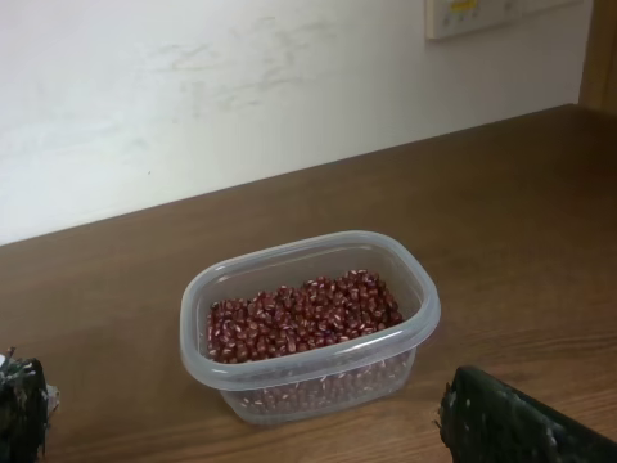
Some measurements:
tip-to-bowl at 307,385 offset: right: 3.3 cm, down: 11.5 cm and forward: 11.5 cm
